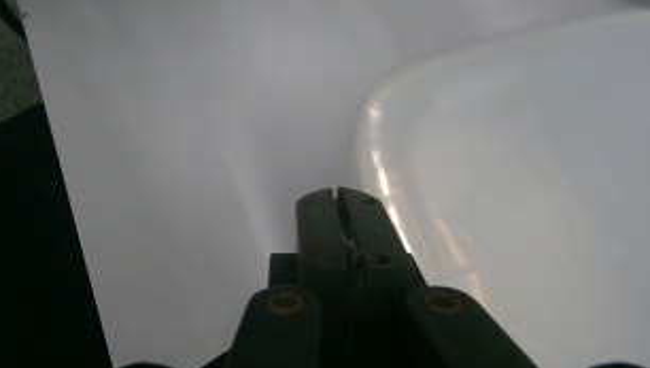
The container at (580, 211) and the spot at pixel (608, 175) are 0.02 m apart.
Looking through the camera, the container at (580, 211) is about 0.18 m away.
A straight line from the spot at pixel (177, 175) to the spot at pixel (306, 277) would be 0.12 m long.
Ranking the spot at pixel (306, 277) and the spot at pixel (432, 3) by depth, the farther comes out as the spot at pixel (432, 3).
The image puts the spot at pixel (549, 79) at a depth of 0.20 m.
Measured from the camera, the spot at pixel (372, 1) is 0.21 m away.
Looking through the camera, the spot at pixel (608, 175) is about 0.19 m away.
From the viewpoint of this photo, the spot at pixel (268, 305) is 0.07 m away.
